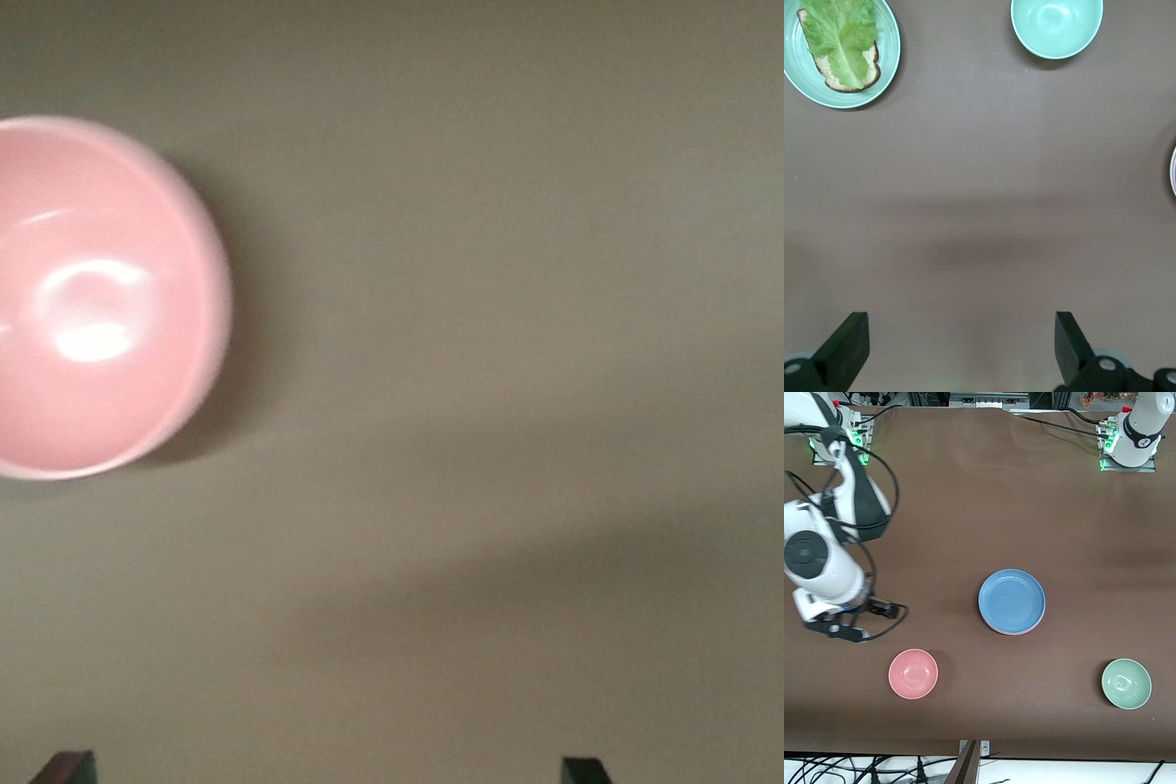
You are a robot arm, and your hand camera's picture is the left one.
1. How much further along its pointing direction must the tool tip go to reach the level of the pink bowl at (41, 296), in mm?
Roughly 194 mm.
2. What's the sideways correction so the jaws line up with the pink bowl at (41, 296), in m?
0.139 m left.
